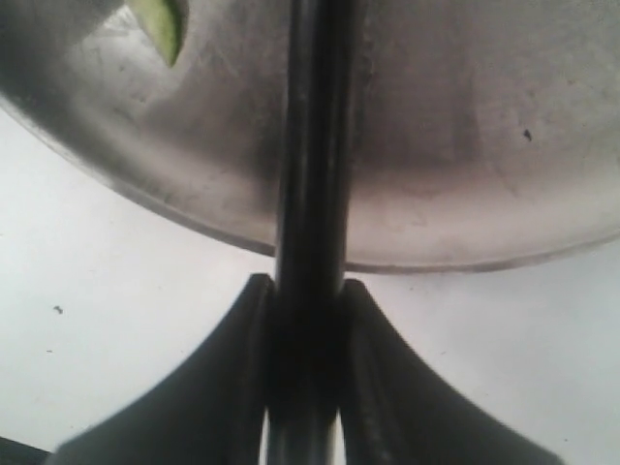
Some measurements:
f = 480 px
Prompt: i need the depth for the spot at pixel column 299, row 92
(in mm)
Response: Roughly 99mm.

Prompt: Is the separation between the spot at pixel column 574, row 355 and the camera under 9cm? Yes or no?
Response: no

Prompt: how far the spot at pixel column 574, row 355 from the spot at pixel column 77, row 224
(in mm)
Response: Straight line: 165mm.

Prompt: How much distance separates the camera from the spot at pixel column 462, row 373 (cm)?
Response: I'd estimate 16.2cm.

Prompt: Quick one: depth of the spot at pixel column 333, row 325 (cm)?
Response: Close to 10.4cm.

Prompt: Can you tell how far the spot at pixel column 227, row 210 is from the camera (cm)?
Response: Roughly 13.7cm.

